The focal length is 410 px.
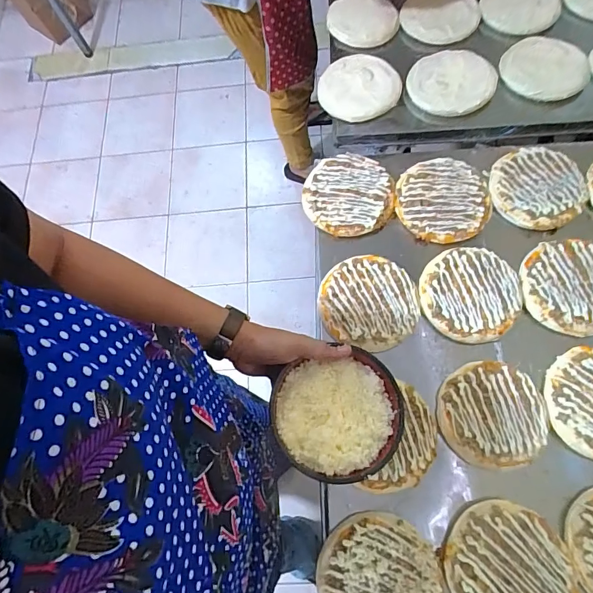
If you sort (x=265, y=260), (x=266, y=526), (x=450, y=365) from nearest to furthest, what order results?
(x=266, y=526) < (x=450, y=365) < (x=265, y=260)

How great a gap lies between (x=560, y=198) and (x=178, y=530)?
0.718 metres

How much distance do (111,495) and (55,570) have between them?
3.2 cm

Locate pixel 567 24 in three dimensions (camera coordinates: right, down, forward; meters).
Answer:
(0.562, -0.564, 0.852)

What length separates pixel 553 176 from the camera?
67.9 cm

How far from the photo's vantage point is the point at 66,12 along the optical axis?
2.007 meters

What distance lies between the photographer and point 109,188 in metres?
1.793

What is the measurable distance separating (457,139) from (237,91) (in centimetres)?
141.5

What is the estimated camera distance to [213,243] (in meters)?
1.600

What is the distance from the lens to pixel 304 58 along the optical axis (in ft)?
3.570

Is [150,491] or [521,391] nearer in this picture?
[150,491]

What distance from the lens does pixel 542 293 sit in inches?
24.34

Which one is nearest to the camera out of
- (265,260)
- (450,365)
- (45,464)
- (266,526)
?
(45,464)

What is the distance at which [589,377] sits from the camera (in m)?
0.576

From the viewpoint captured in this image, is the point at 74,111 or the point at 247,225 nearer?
the point at 247,225

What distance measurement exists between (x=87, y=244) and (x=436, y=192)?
53.8 centimetres

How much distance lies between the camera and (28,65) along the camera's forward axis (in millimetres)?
2150

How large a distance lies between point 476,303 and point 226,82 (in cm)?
174.5

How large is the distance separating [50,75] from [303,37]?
5.539ft

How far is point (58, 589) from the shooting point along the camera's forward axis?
156 mm

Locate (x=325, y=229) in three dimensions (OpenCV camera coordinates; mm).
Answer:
(48, -111, 679)

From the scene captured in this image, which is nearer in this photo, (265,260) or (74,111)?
(265,260)

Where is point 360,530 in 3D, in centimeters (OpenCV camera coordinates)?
(8.1, 29.6, 52.1)
